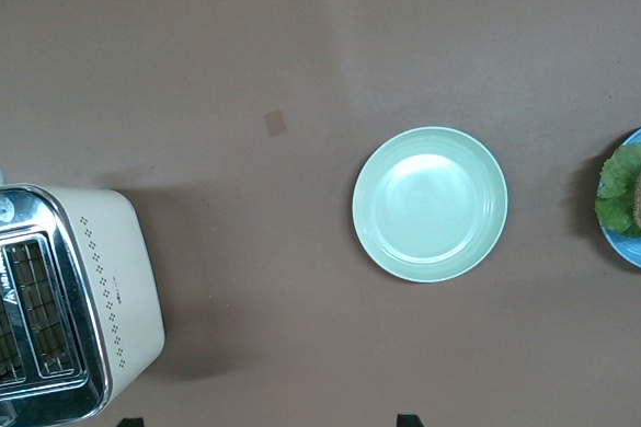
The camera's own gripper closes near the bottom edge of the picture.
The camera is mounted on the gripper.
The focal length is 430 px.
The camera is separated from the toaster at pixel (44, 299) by 43.2 cm.
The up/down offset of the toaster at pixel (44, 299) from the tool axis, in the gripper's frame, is 0.4 cm up.
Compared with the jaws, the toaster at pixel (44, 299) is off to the left.
